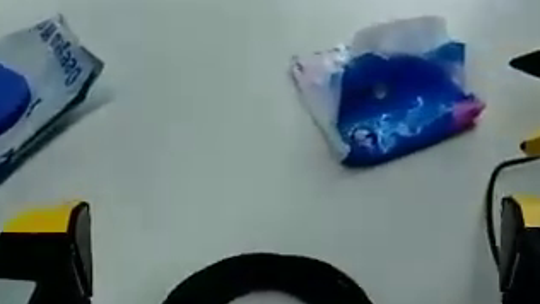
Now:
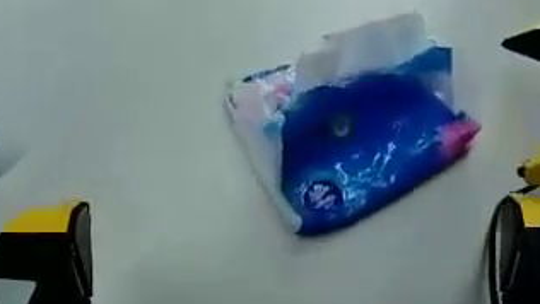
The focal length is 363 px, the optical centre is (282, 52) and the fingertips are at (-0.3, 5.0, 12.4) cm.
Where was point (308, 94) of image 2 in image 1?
[360, 59]
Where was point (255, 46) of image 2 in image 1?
[310, 34]
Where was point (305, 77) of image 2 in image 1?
[359, 47]
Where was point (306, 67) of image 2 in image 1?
[360, 40]
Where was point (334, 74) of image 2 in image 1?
[377, 49]
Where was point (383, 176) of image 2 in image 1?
[410, 129]
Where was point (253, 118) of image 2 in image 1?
[317, 77]
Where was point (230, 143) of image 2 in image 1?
[292, 96]
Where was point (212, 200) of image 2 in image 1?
[279, 133]
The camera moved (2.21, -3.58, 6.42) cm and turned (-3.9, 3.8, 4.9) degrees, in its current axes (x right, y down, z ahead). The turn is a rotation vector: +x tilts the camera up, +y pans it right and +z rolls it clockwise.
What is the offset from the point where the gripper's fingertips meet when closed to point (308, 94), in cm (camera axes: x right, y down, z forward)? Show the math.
Same point in image 1: (360, 59)
Lens distortion: small
With the camera's turn undone = (360, 59) rotated by (3.9, -3.8, -4.9) degrees = (335, 29)
Shift in y = 29 − 94 = -65 px
Pixels from centre = 29 − 52 = -23 px
Depth = (focal length × move down − pixels from centre × move ahead) ÷ shift = (363 × (-3.58) − (-23) × 6.42) ÷ (-65) = (-1299.54 − (-147.66)) ÷ (-65) = -1151.88 ÷ (-65) = 17.7 cm
Right of the camera = (x − centre x) × depth ÷ focal length = (308 − 282) × 17.7 ÷ 363 = 1.3 cm
Down from the camera = (y − centre y) × depth ÷ focal length = (94 − 52) × 17.7 ÷ 363 = 2.0 cm
Offset = (right, down, depth) − fingertips = (1.3, 2.0, 17.7) − (-0.3, 5.0, 12.4) = (1.6, -3.0, 5.3) cm
Is that point where the fingertips would close? no
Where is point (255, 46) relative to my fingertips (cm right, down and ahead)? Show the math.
Same point in image 1: (310, 34)
Lens distortion: small
With the camera's turn undone = (310, 34) rotated by (3.9, -3.8, -4.9) degrees = (283, 8)
Shift in y = 8 − 46 = -38 px
Pixels from centre = 8 − 52 = -44 px
Depth = (focal length × move down − pixels from centre × move ahead) ÷ shift = (363 × (-3.58) − (-44) × 6.42) ÷ (-38) = (-1299.54 − (-282.48)) ÷ (-38) = -1017.06 ÷ (-38) = 26.8 cm
Right of the camera = (x − centre x) × depth ÷ focal length = (255 − 282) × 26.8 ÷ 363 = -2.0 cm
Down from the camera = (y − centre y) × depth ÷ focal length = (46 − 52) × 26.8 ÷ 363 = -0.4 cm
Offset = (right, down, depth) − fingertips = (-2.0, -0.4, 26.8) − (-0.3, 5.0, 12.4) = (-1.7, -5.4, 14.4) cm
Is that point where the fingertips would close? no
